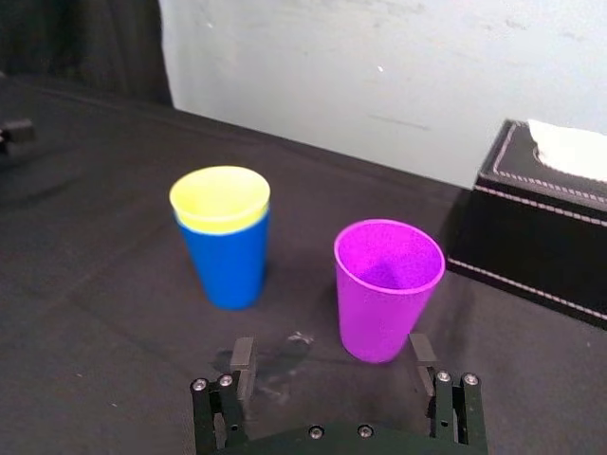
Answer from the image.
Depth-wise, of the spot at 174,410 and the spot at 137,192, the nearer is the spot at 174,410.
The spot at 26,31 sits deeper in the scene than the spot at 35,324, by 427 mm.
The vector from the spot at 23,29 to the spot at 26,31 has a length of 5 mm.
The estimated distance from the spot at 137,192 to the spot at 140,77 is 528 mm.
The spot at 394,164 has a depth from the camera of 749 mm.
The range from the camera to the spot at 23,29 is 693 mm.
Measured from the camera, the spot at 140,77 is 809 mm away.
The actual distance between the spot at 394,164 and the spot at 174,410 is close to 633 mm.
